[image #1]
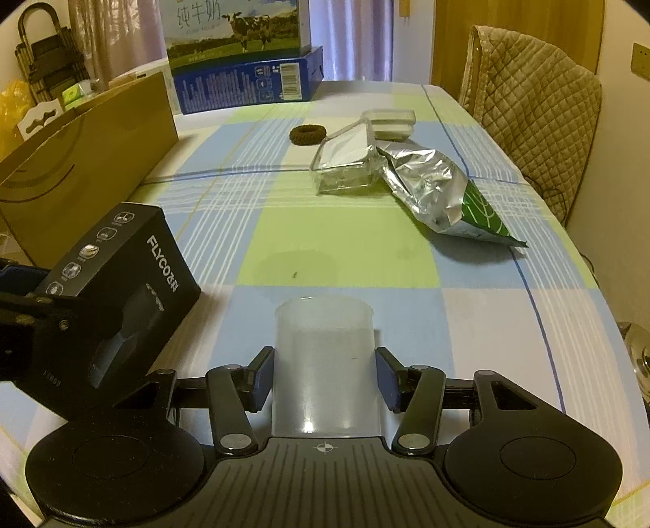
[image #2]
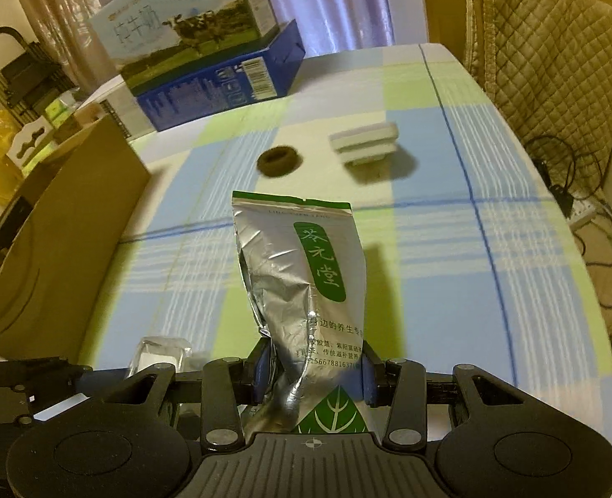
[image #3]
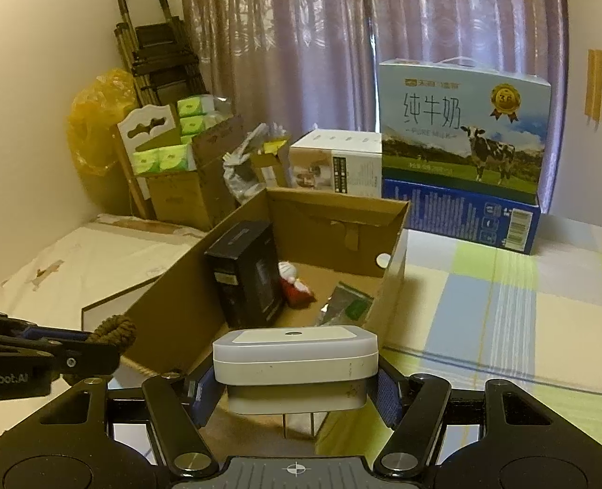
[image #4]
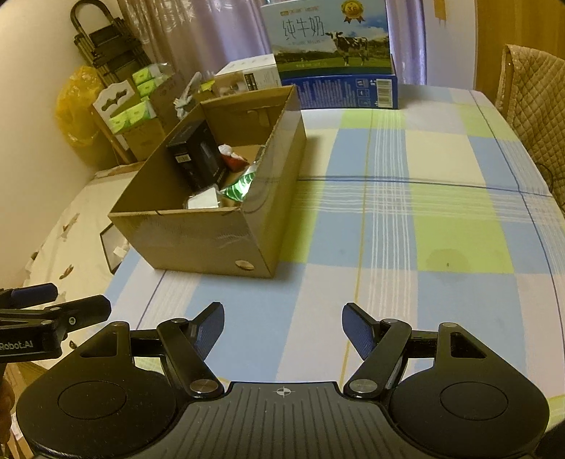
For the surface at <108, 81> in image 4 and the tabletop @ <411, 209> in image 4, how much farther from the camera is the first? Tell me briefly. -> Something like 94 cm.
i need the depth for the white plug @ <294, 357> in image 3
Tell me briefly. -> Looks like 11 cm.
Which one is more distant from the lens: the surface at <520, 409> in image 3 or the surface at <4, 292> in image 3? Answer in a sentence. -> The surface at <4, 292> in image 3 is the farther one.
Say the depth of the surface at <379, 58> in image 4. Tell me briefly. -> Around 49 cm.
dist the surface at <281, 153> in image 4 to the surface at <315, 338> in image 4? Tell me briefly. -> 25 cm
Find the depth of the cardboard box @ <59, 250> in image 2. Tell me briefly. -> 27 cm or so.
